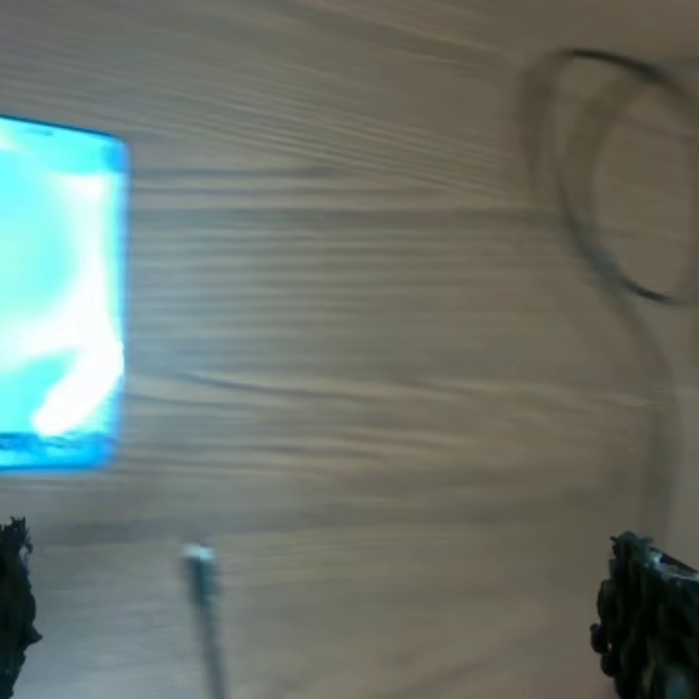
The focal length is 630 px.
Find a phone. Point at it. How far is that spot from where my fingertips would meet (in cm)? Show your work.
Where the fingertips would meet: at (319, 574), depth ~ 9.5 cm
Phone: at (24, 303), depth ~ 28.3 cm
Ahead = object depth - fingertip depth = 28.3 - 9.5 = 18.8 cm
Right of the fingertips ~ -13.5 cm
Down from the fingertips ~ -5.5 cm
Straight-line distance = sqrt(ahead**2 + right**2 + down**2) = sqrt(18.8**2 + (-13.5)**2 + (-5.5)**2) = 23.8 cm
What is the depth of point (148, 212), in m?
0.316
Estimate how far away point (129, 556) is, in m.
0.303
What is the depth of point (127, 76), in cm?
31.6
